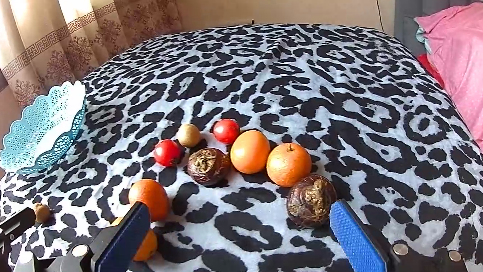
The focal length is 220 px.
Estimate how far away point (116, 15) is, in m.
0.93
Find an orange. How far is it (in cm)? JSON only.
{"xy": [148, 198], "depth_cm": 17.6}
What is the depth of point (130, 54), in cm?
52.3
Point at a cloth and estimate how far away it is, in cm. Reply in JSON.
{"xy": [278, 73], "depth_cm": 32.8}
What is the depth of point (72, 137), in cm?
27.1
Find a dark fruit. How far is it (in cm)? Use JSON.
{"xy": [310, 200], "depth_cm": 16.1}
